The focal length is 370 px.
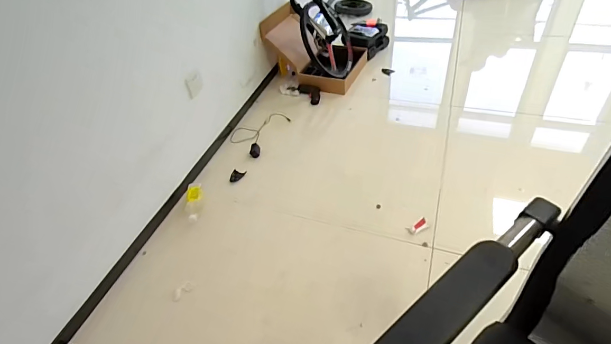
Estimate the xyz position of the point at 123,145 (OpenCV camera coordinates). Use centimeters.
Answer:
(-53.8, -8.0, 107.6)

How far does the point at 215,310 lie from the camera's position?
1.070m

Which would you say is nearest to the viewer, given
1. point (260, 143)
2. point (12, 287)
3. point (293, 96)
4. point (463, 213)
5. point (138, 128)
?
point (12, 287)

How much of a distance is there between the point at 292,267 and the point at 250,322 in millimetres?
199

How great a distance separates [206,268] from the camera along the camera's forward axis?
3.827 ft

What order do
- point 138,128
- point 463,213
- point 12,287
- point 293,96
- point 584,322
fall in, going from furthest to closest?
point 293,96
point 463,213
point 138,128
point 12,287
point 584,322

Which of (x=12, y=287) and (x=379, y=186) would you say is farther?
(x=379, y=186)

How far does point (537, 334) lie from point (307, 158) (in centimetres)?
101.0

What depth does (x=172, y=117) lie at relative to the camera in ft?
4.365

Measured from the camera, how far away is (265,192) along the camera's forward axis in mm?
1388

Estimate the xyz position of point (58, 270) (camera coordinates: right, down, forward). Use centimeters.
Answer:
(-62.5, 24.8, 93.0)

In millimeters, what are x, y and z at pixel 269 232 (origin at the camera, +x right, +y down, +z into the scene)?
(-121, 201, 1256)

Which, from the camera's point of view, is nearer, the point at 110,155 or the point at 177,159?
the point at 110,155

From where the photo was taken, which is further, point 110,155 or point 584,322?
point 110,155

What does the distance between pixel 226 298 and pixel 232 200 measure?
1.280 feet

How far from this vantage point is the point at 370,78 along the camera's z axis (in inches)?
75.56

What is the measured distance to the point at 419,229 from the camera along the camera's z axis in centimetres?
124.0

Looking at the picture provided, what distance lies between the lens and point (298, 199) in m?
1.336

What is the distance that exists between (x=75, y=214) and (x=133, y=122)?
1.101 ft

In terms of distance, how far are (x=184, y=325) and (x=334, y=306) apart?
0.419 meters

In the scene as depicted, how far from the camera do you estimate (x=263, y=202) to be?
1357mm

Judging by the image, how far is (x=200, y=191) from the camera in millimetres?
1393

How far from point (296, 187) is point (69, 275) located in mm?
744
